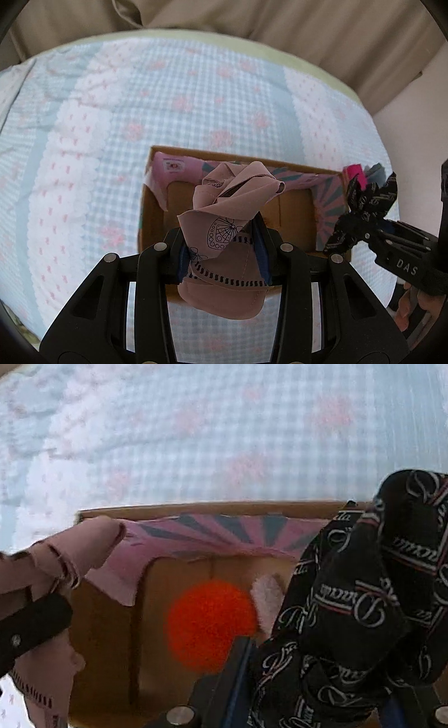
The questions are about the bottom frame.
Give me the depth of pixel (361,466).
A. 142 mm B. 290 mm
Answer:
B
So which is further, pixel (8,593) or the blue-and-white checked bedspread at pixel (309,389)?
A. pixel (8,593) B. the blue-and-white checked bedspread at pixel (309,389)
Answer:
B
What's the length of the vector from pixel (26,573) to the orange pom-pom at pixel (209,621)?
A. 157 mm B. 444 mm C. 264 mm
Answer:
A
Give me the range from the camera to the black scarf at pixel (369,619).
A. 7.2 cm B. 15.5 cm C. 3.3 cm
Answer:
A
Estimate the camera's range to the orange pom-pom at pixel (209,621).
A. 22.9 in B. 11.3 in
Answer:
B
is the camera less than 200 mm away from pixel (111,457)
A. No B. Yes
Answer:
A
